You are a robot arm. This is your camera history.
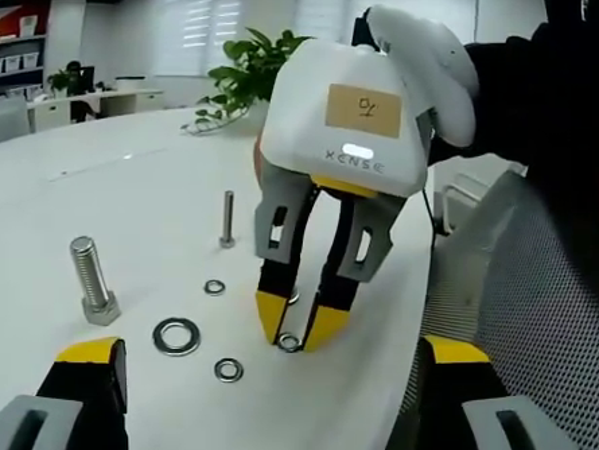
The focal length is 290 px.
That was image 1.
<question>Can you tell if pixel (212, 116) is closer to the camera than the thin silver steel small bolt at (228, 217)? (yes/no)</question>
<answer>No</answer>
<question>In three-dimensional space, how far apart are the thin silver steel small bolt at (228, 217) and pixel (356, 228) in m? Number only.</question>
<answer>0.163</answer>
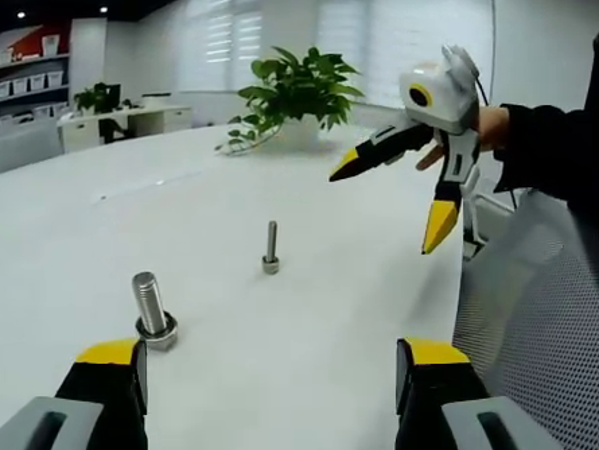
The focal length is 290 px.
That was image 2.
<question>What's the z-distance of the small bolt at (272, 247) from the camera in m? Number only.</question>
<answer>0.309</answer>
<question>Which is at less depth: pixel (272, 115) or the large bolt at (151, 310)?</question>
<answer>large bolt at (151, 310)</answer>
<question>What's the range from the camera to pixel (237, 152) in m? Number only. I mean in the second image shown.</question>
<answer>0.836</answer>
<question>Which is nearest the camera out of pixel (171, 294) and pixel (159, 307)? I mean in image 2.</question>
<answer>pixel (159, 307)</answer>
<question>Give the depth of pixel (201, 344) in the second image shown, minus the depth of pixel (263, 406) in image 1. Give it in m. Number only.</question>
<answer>0.062</answer>
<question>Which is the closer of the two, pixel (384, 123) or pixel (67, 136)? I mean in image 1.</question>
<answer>pixel (384, 123)</answer>
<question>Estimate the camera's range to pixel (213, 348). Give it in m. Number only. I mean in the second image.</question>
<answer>0.212</answer>
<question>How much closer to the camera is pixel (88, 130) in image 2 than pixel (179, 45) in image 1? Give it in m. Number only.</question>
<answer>0.916</answer>
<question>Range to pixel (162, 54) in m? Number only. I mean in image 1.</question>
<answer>3.214</answer>
